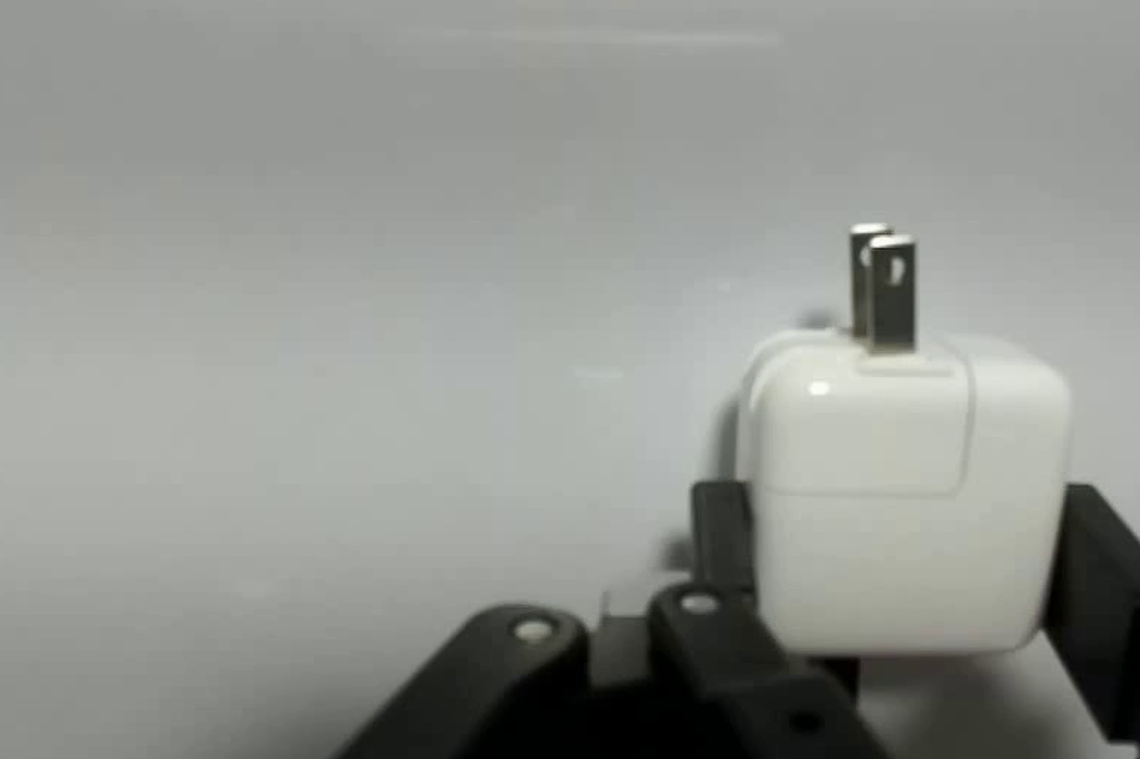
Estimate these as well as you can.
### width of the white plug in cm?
roughly 4.7 cm

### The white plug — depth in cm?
roughly 15.3 cm

